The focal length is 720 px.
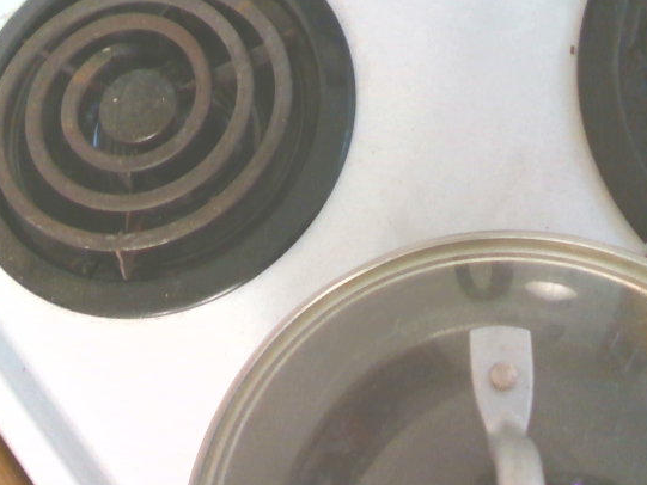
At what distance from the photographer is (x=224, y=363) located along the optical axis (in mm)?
293

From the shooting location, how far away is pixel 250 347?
0.960 ft

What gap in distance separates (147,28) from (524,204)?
18.5 cm

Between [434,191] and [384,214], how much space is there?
0.074 ft

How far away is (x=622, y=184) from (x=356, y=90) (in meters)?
0.12

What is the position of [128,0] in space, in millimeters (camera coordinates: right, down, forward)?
(-90, -112, 335)

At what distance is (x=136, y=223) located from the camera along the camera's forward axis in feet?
1.01

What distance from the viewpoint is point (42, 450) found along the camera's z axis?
29.2 cm

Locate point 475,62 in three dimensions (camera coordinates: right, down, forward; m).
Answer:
(0.065, -0.077, 0.307)

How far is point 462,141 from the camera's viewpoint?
0.30 meters

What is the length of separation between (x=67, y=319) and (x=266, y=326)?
0.09m

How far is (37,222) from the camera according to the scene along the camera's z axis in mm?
311

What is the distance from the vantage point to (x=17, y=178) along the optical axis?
1.059ft

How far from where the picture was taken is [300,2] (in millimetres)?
324

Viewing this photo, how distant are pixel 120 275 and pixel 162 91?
0.274 ft

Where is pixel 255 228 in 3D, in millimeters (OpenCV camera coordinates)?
(-28, -6, 300)

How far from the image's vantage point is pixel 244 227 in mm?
300

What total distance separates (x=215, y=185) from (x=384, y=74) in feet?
0.29
